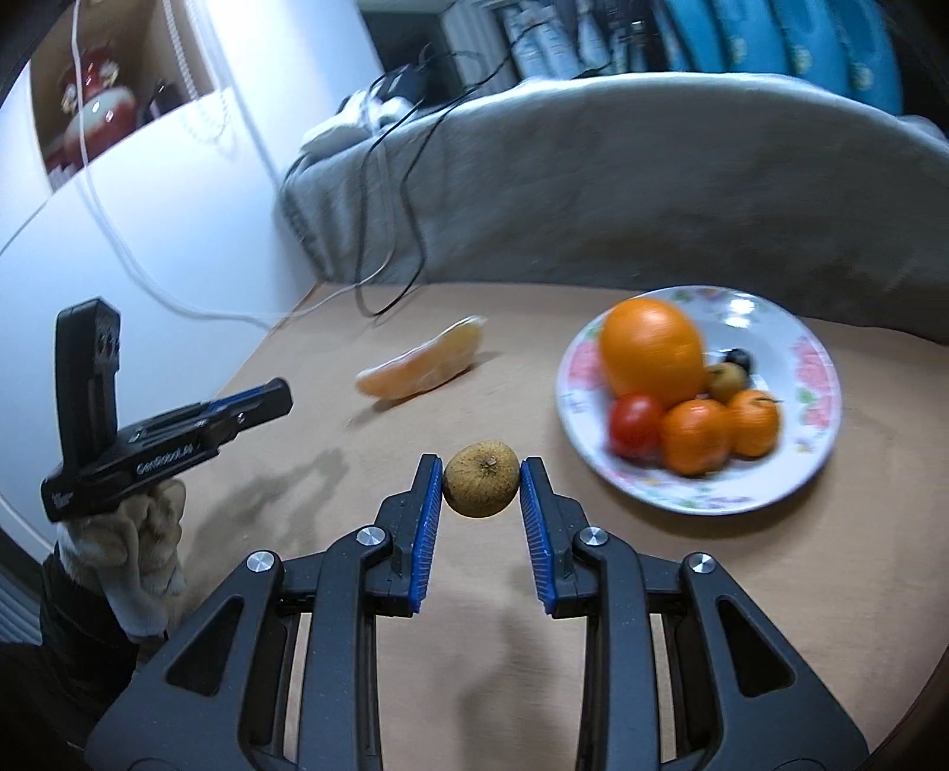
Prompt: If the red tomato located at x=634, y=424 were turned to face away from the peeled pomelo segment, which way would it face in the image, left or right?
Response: right

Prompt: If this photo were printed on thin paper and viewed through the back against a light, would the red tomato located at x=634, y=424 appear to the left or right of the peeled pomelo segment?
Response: left

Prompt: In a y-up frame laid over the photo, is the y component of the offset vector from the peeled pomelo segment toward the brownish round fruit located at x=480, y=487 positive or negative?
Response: negative

